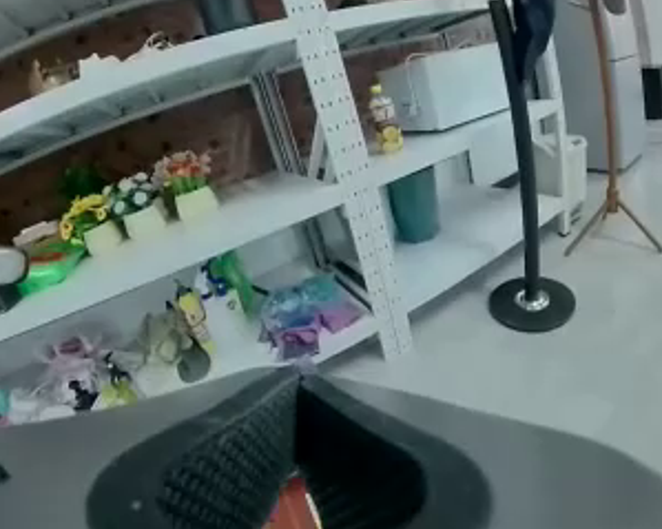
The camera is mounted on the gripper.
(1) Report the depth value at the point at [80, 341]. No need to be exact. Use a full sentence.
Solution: The camera's distance to the point at [80, 341] comes out to 113 cm.
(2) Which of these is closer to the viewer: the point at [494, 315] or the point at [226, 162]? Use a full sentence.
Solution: Weighing the point at [494, 315] against the point at [226, 162] for camera distance, the nearer is the point at [494, 315].
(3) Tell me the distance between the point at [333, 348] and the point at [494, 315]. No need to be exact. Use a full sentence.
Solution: The distance separating the point at [333, 348] and the point at [494, 315] is roughly 57 cm.
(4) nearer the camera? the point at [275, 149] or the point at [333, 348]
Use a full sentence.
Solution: Of the point at [275, 149] and the point at [333, 348], the shallower in depth is the point at [333, 348].
